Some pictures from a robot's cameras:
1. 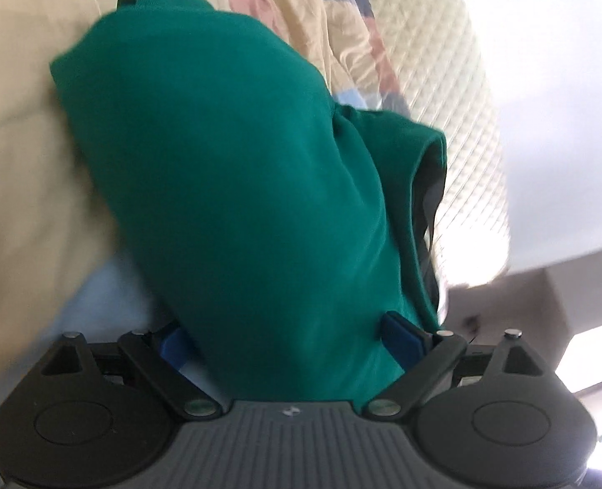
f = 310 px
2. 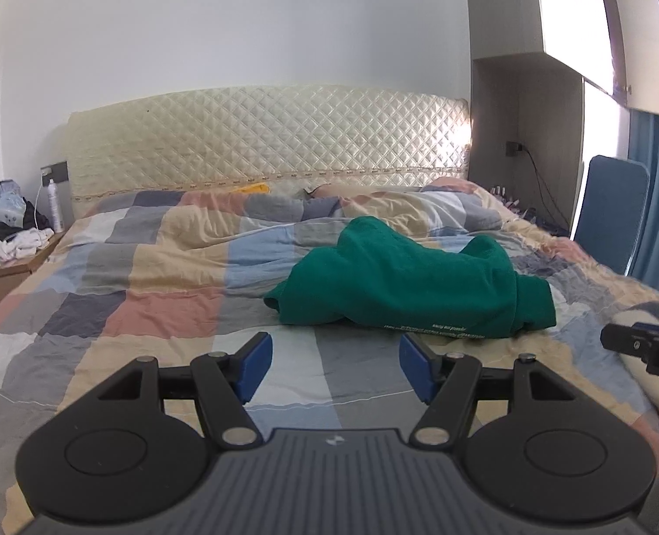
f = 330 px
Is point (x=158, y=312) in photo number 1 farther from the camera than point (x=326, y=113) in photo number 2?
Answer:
no
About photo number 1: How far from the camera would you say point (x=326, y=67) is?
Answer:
around 0.51 metres
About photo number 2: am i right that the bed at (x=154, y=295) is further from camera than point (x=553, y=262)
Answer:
no
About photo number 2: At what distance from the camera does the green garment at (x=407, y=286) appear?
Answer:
around 0.53 metres
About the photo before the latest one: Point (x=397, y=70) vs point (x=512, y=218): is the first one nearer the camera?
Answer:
yes
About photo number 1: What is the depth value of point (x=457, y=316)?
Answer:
around 1.63 metres
